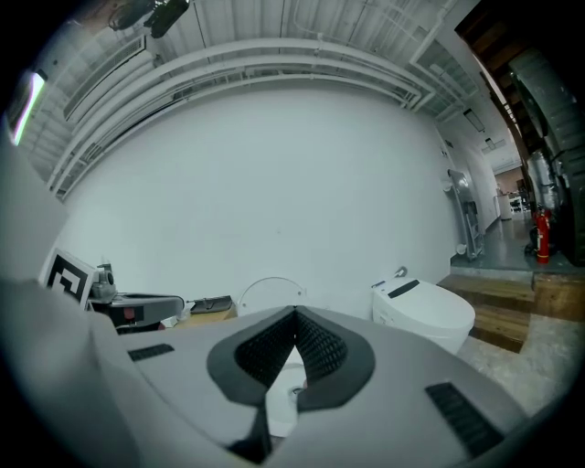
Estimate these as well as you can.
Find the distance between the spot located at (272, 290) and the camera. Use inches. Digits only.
25.4
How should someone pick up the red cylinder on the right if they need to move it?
Lift it upright by its top handle, without squeezing any lever or pulling any pin.
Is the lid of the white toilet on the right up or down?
It's down.
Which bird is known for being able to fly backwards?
The hummingbird
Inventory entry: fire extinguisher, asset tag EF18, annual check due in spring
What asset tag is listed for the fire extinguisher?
EF18
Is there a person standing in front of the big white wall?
No, nobody's there.
